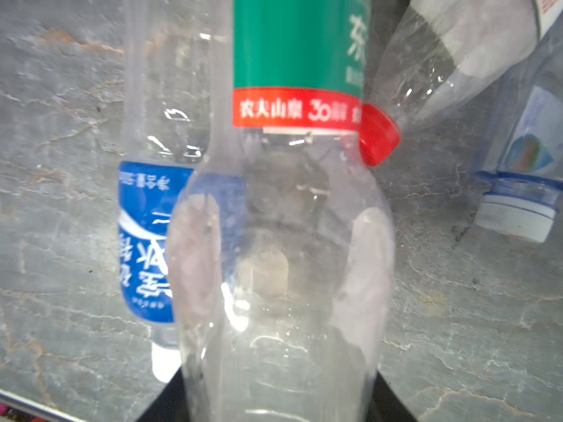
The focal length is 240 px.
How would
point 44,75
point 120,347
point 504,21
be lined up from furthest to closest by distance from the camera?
point 120,347, point 44,75, point 504,21

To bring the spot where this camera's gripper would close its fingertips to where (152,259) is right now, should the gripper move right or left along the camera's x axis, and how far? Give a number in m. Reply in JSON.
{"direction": "left", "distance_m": 0.055}

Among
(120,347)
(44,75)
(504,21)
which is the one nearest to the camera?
(504,21)

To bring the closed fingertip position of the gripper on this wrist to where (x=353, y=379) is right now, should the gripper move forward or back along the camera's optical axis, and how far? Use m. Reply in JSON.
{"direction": "back", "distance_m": 0.030}

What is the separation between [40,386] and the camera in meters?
0.18

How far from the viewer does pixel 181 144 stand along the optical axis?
6.32 inches

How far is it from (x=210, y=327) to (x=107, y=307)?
15.1 cm

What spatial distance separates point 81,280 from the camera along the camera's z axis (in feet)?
0.57

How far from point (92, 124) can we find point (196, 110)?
7.2cm

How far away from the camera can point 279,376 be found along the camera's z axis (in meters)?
0.06

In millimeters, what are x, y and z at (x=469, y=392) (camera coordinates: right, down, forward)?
(150, 136, 198)

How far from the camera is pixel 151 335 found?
0.590ft

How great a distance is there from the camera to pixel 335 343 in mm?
66

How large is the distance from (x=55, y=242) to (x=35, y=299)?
0.146 feet

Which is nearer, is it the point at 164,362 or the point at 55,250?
the point at 164,362

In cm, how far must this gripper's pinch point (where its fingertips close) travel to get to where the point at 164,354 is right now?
7.5

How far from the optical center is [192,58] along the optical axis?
0.15m

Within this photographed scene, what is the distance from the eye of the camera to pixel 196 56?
153 millimetres

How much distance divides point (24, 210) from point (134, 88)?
11.4 cm

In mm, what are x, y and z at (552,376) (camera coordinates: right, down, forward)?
(215, 123, 198)

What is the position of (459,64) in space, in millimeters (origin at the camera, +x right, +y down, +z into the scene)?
(92, -71, 123)

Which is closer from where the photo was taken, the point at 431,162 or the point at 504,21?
the point at 504,21

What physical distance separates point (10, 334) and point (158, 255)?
0.18 m

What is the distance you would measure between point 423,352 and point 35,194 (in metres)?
0.31

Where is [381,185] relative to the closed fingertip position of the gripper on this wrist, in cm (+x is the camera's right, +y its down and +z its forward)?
(7.5, -6.4, 7.4)

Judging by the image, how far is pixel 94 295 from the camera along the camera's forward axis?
0.572 ft

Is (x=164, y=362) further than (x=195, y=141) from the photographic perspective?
No
